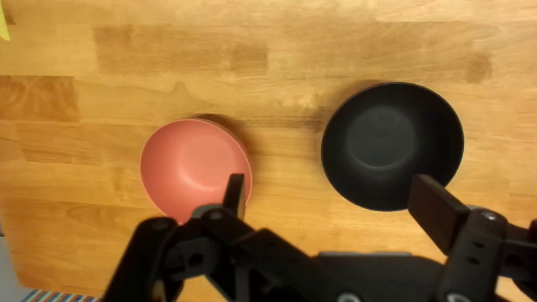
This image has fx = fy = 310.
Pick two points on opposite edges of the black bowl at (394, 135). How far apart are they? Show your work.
Physical size ≈ 17.7 cm
Edges: (328, 180), (453, 110)
Apparent size = √((453 − 328)² + (180 − 110)²) = 143 px
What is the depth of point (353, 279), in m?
0.08
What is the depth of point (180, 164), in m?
0.51
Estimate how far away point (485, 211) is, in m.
0.12
